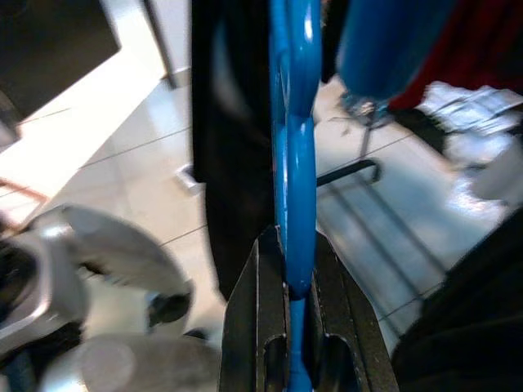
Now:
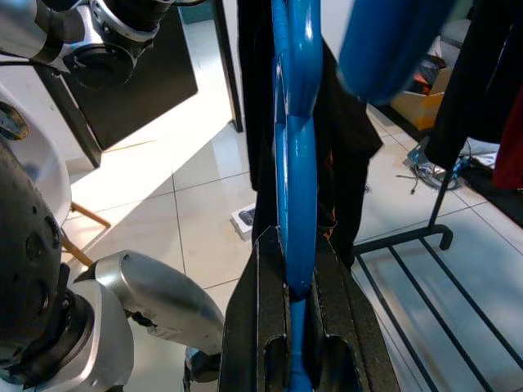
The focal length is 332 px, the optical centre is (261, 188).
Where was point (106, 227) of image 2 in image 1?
[43, 200]
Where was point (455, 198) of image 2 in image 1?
[384, 134]
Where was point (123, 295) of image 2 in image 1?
[69, 246]
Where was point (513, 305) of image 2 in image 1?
[432, 220]
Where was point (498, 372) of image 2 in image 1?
[420, 276]
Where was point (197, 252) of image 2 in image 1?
[144, 214]
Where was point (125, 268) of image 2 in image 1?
[66, 220]
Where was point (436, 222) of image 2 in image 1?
[368, 157]
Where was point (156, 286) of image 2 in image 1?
[103, 235]
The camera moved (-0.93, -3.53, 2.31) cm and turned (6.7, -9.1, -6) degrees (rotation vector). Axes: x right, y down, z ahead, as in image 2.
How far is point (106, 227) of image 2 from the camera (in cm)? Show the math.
Match in image 1: (43, 200)
Lens distortion: small
Without the rotation = (43, 200) rotated by (-6.7, 9.1, 6) degrees = (109, 218)
Disparity in y = 218 - 227 = -9 px, too small to triangulate
Depth ≈ 145.3 cm
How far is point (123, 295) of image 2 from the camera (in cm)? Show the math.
Match in image 1: (69, 246)
Lens distortion: small
Without the rotation = (69, 246) rotated by (-6.7, 9.1, 6) degrees = (124, 264)
Disparity in y = 264 - 295 = -31 px
Pixels from centre = 264 - 188 = 76 px
Depth = (focal length · move down - pixels from centre · move ahead) / disparity = (332 · (-3.53) - 76 · 2.31) / (-31) = (-1171.96 - 175.56) / (-31) = -1347.52 / (-31) = 43.5 cm
